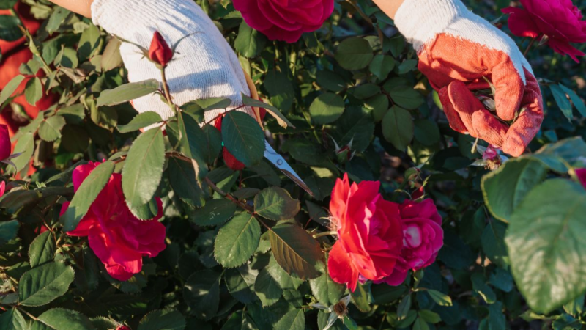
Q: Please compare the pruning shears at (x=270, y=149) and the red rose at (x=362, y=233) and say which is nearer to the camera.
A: red rose
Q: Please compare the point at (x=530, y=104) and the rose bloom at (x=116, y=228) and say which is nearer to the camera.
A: rose bloom at (x=116, y=228)
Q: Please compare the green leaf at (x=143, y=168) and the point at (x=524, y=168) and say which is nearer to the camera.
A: point at (x=524, y=168)
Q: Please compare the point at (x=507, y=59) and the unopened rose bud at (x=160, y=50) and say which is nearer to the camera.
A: unopened rose bud at (x=160, y=50)
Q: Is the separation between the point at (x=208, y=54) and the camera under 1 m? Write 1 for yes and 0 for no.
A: 1
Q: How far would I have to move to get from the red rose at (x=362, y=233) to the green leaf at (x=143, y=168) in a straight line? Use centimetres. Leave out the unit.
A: 17.3
